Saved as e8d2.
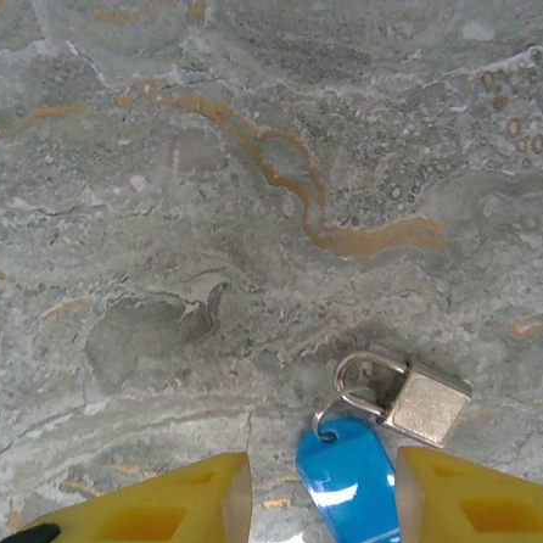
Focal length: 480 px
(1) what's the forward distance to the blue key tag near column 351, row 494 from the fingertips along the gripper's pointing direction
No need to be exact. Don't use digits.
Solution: Two centimetres
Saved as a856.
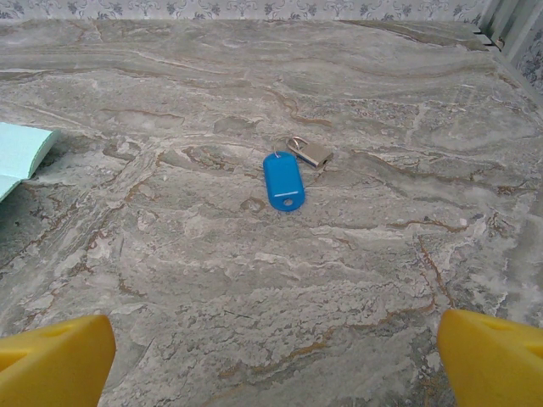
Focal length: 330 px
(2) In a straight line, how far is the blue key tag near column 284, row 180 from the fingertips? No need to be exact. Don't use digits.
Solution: Twelve centimetres
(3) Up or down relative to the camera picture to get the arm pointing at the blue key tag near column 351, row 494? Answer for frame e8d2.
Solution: Down
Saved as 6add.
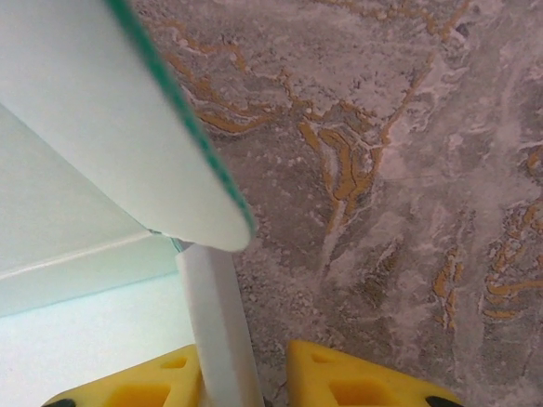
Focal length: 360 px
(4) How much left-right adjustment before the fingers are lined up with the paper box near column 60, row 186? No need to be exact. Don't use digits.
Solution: Five centimetres to the left
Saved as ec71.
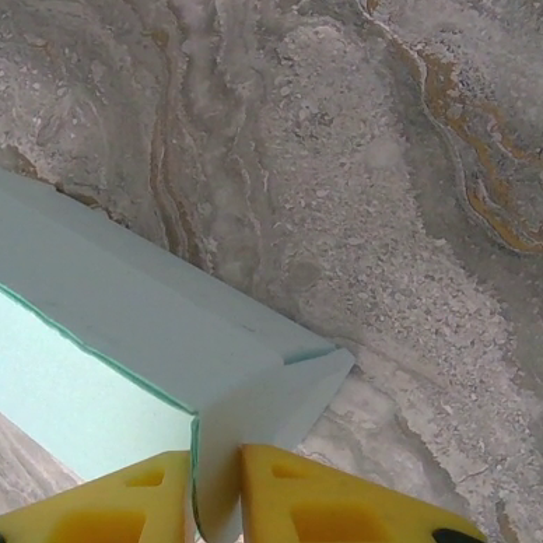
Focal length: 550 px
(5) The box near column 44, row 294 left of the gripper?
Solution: Yep
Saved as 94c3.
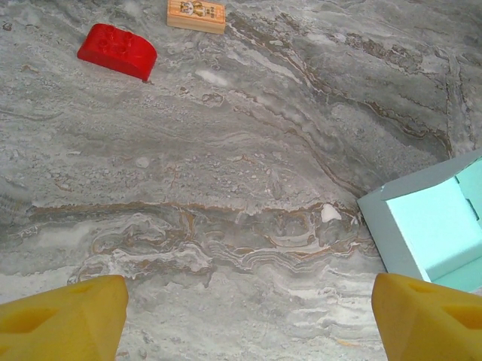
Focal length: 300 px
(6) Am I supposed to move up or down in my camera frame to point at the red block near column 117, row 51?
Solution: Up
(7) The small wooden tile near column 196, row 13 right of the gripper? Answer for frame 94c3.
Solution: Nope
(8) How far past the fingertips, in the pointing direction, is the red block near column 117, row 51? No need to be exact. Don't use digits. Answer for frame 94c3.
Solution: Twenty-one centimetres
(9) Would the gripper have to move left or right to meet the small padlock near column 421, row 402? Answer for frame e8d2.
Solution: Right
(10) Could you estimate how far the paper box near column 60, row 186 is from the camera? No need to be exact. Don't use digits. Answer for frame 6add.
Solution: Nine centimetres
